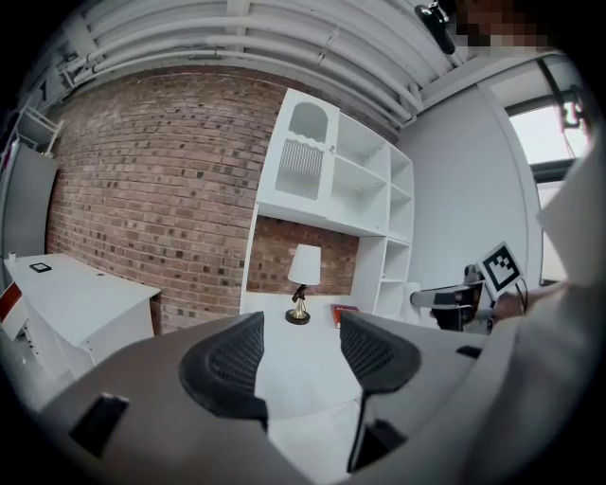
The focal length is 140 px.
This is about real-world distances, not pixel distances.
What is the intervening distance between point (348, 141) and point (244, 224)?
88.7 cm

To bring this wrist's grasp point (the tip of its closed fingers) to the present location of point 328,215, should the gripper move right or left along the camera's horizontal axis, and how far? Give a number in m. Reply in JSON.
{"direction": "right", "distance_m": 0.103}

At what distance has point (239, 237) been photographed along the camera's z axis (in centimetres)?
78.3

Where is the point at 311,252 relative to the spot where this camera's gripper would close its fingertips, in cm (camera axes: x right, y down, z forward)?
(3.9, -0.5, 53.7)

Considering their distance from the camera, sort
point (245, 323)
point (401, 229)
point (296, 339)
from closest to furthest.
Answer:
point (245, 323)
point (296, 339)
point (401, 229)

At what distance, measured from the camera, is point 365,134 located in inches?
29.67

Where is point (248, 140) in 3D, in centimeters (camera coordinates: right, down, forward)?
(-34.0, -64.8, 77.4)

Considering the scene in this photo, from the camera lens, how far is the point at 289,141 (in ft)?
1.759

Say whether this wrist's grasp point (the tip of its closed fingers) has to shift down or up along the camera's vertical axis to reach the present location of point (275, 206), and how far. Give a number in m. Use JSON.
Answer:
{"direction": "up", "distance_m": 0.190}

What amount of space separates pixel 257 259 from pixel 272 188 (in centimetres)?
45.4

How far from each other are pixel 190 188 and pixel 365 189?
1107mm

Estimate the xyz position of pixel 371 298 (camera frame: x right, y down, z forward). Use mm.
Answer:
(416, 340, 770)

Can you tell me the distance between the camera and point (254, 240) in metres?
0.809

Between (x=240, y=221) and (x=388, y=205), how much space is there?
0.872 m

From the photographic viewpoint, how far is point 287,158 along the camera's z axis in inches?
21.19

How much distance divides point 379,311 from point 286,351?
0.818 meters

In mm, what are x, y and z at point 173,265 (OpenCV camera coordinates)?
(-735, 138, 656)

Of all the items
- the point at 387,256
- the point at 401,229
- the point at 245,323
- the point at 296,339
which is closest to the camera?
the point at 245,323

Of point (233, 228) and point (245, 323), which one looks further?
point (233, 228)

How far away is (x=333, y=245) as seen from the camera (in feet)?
3.232

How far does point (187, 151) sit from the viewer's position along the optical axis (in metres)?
0.649

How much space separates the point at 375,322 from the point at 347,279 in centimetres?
104.4

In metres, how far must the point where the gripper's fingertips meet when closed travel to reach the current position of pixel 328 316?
0.757

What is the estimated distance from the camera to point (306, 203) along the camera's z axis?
22.14 inches

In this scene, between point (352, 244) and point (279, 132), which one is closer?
point (279, 132)

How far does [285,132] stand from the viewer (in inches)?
20.75
